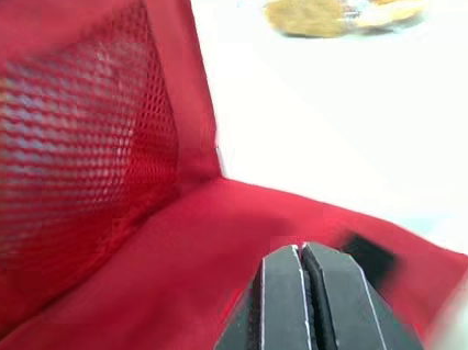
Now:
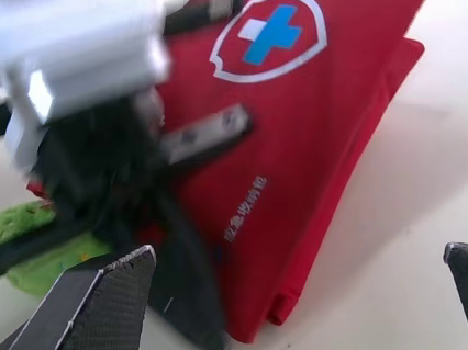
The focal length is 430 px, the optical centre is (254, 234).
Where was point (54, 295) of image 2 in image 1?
on the gripper
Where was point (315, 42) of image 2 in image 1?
moved
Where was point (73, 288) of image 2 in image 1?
on the gripper
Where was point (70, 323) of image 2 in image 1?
on the gripper
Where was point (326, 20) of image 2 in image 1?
moved
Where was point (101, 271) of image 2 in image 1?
on the gripper
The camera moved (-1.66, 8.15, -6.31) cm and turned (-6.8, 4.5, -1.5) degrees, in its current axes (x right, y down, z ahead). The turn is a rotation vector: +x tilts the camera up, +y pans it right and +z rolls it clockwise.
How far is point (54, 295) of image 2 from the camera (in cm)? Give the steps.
Same point in image 1: it moves with the camera, so can't triangulate
Depth by eye ≈ 7.0 cm
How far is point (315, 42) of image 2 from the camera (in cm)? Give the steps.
Same point in image 1: it moved, so can't triangulate
Depth by eye ≈ 20.1 cm
